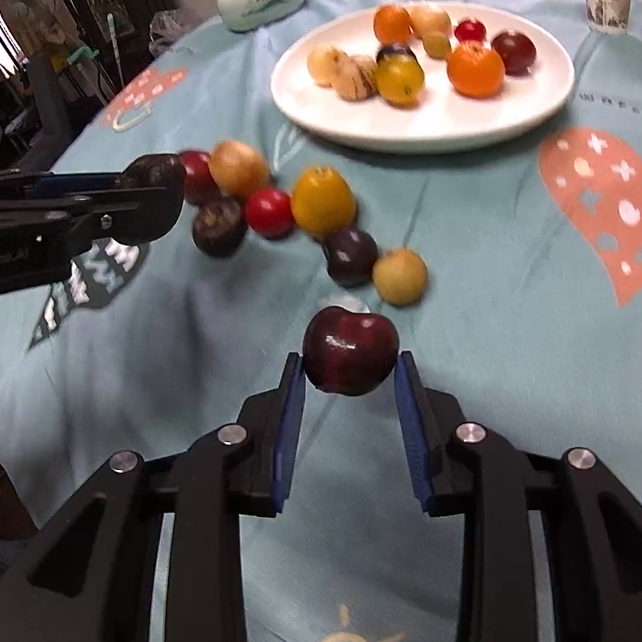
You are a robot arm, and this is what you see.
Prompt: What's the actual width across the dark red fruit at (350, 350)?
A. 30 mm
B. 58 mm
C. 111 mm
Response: A.

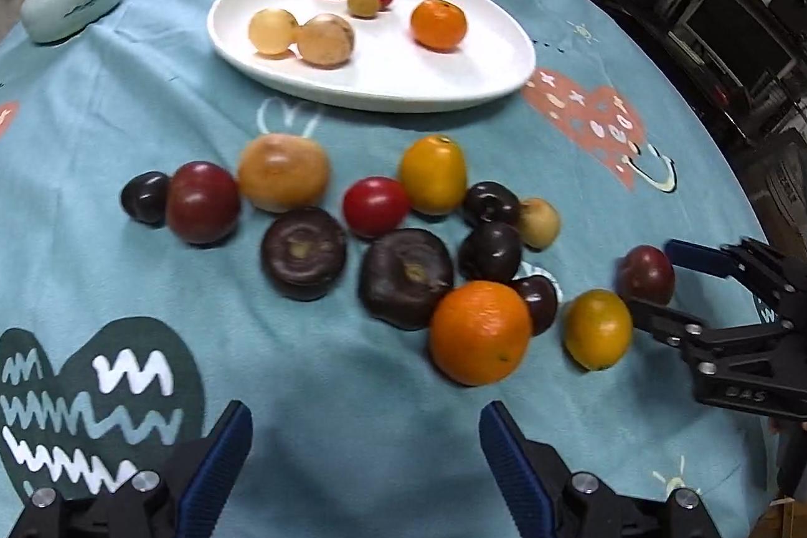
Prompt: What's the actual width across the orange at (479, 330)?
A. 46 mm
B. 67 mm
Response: A.

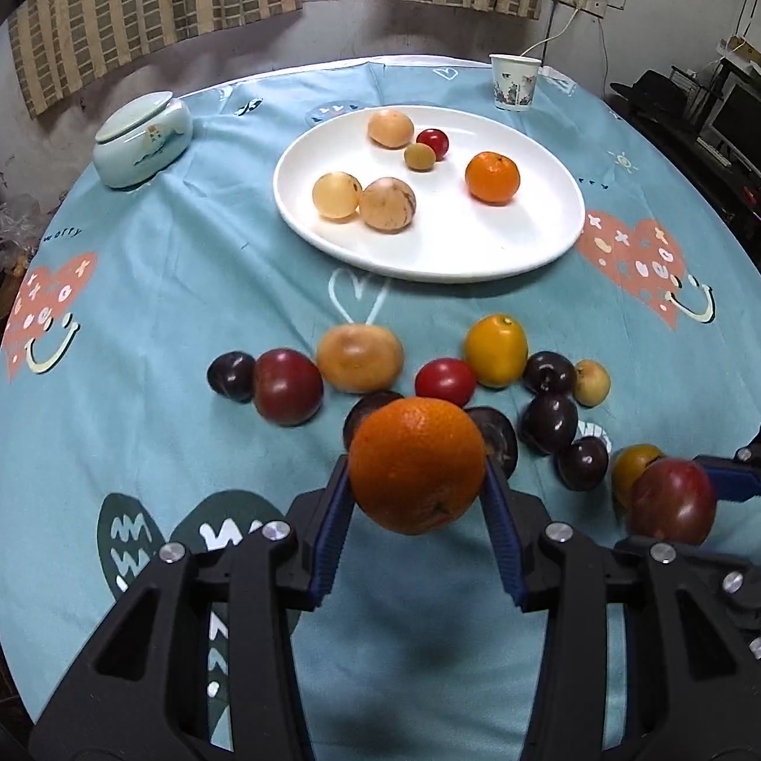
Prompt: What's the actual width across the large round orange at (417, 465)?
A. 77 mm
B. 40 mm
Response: B.

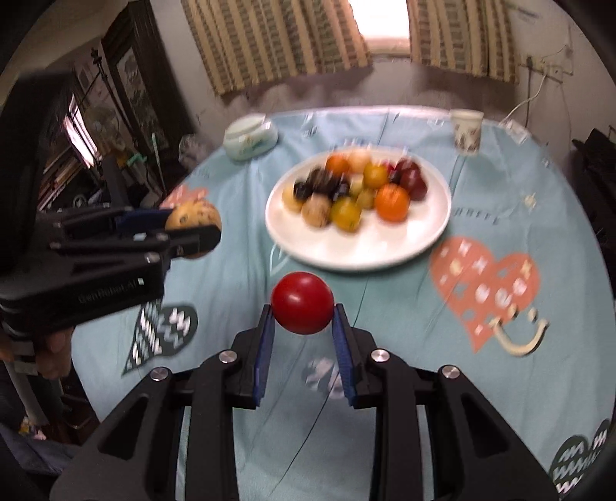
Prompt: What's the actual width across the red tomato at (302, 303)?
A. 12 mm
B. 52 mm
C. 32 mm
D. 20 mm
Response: C.

